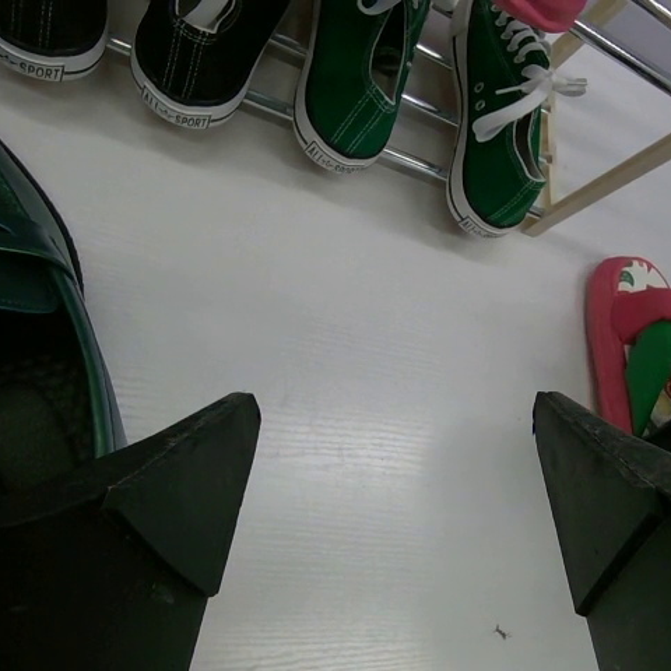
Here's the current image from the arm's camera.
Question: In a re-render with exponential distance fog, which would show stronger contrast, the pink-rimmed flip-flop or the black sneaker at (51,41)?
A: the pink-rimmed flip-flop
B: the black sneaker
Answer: B

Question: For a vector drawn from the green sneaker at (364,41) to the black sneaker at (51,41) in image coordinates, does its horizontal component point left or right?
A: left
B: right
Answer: A

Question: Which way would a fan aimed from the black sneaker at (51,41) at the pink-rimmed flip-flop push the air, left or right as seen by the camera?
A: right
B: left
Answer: A

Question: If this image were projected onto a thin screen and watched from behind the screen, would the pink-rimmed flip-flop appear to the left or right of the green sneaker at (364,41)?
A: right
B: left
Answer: B

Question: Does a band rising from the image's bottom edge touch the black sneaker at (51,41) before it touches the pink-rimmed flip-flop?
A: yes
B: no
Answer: B

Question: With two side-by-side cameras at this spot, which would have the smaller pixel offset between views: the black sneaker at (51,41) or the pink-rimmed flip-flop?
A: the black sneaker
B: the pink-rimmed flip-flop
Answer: B

